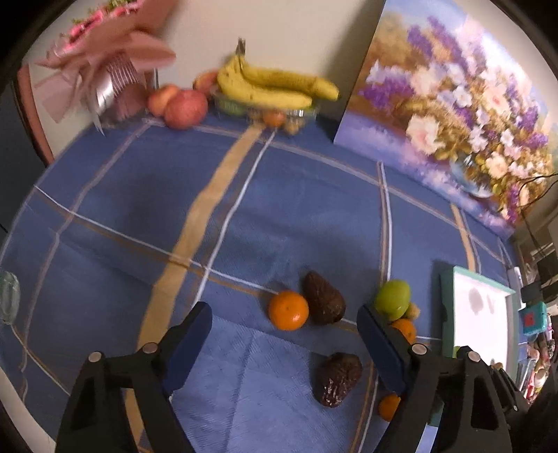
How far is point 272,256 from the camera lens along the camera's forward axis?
0.728ft

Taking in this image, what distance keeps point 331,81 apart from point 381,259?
1.114 feet

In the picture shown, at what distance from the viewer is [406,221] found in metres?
0.286

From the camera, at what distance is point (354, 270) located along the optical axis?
23.2 centimetres

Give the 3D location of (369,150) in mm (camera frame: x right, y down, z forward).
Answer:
(156, -170, 334)

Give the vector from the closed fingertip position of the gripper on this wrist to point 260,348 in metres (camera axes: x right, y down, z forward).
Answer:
(-0.019, 0.059, 0.048)

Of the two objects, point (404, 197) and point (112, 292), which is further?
point (404, 197)

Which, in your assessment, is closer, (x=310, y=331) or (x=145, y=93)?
(x=310, y=331)

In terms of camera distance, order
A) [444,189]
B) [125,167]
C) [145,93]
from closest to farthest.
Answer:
[125,167]
[145,93]
[444,189]

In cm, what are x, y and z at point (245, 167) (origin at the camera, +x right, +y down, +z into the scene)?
(-4.9, -10.4, 27.2)

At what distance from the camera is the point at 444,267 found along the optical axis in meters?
0.263

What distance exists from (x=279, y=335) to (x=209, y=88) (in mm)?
387

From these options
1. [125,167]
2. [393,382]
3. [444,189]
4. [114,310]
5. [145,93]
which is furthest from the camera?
[444,189]

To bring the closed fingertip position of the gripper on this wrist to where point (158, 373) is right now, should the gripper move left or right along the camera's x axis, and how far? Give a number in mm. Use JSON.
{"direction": "left", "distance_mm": 44}

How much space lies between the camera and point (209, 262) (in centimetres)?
20.5

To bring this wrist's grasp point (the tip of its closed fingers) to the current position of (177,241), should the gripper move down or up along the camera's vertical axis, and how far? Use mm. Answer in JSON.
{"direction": "up", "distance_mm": 38}

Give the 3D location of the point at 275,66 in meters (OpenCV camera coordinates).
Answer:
(-0.013, -0.337, 0.300)

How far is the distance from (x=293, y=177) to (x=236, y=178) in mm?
75

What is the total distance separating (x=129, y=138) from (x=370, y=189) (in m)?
0.417

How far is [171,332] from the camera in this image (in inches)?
3.00

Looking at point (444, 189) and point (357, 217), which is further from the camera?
point (444, 189)

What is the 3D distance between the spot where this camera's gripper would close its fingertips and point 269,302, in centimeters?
7.3

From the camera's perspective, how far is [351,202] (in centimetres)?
27.8

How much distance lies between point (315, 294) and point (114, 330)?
0.204 meters

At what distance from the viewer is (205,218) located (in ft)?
0.741

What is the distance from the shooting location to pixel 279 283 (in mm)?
210

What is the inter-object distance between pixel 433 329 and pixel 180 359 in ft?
0.952
